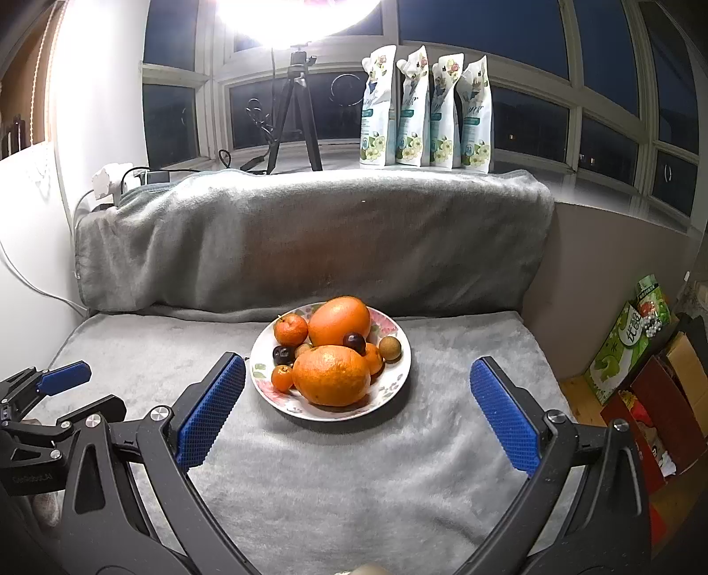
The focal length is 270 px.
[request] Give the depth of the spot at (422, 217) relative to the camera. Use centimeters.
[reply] The depth is 31.1cm.
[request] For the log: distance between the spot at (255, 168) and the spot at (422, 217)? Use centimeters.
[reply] Close to 30.2cm.
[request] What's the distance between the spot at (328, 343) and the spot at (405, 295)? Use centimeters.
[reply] That's roughly 13.4cm.
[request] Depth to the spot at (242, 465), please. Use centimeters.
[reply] The camera is 19.5cm from the spot at (242, 465).
